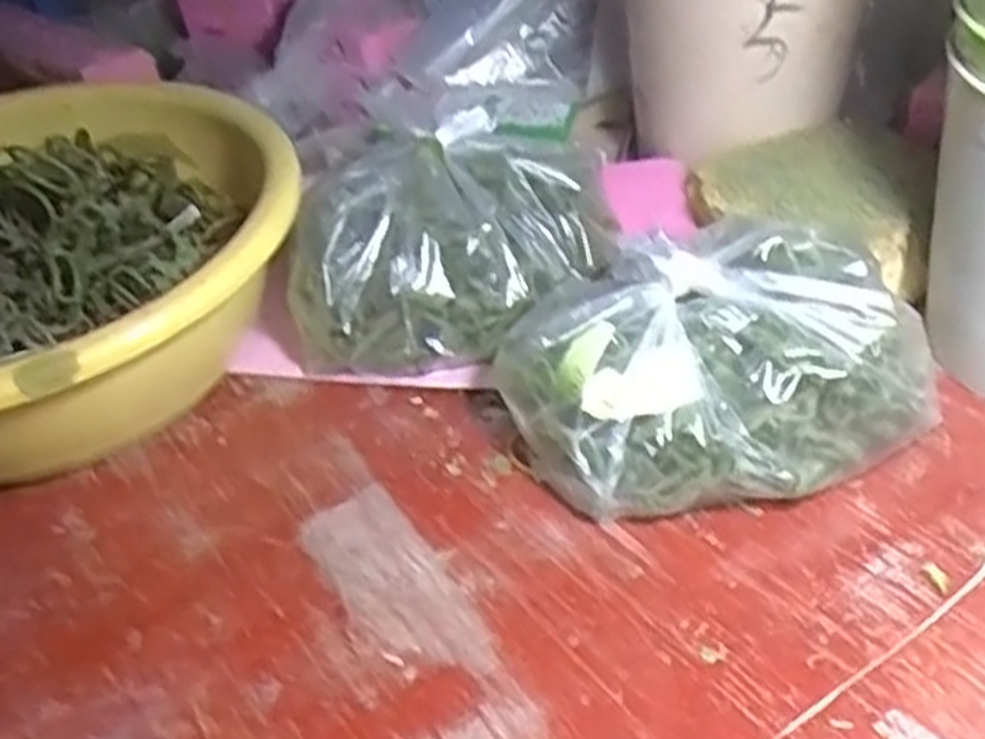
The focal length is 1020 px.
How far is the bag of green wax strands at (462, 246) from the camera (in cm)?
42.0
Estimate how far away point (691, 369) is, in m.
0.33
